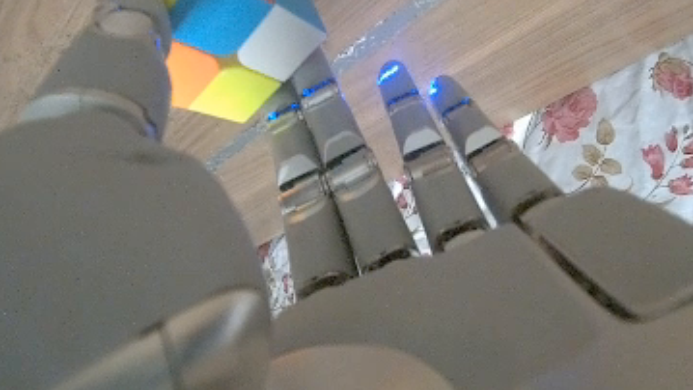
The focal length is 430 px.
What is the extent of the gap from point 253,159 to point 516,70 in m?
0.261

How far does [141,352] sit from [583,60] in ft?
1.400

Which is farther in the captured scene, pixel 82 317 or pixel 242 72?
pixel 242 72

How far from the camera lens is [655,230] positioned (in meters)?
0.067

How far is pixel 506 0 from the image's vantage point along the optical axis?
0.275 meters

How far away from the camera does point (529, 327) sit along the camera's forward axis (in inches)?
2.39

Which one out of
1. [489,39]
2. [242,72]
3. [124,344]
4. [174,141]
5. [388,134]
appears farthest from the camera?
[388,134]

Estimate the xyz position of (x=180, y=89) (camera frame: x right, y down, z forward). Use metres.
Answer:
(-0.051, -0.030, 0.136)

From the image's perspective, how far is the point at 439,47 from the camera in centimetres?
31.2

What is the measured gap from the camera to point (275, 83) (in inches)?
5.62

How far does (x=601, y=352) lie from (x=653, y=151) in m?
0.407

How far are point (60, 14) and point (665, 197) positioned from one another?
0.457m

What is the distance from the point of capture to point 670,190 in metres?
0.360

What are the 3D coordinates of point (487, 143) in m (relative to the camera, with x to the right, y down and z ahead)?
(0.041, -0.014, 0.121)

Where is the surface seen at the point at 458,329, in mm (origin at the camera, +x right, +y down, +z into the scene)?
(17, 18, 64)

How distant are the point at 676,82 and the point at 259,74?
40.7 centimetres

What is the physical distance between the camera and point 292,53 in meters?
0.134

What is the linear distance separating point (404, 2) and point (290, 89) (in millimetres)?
144

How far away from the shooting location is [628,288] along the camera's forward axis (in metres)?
0.060

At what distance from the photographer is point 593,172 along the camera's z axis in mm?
409

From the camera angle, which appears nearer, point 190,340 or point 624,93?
point 190,340

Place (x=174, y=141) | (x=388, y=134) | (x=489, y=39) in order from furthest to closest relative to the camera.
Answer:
(x=388, y=134) > (x=174, y=141) > (x=489, y=39)
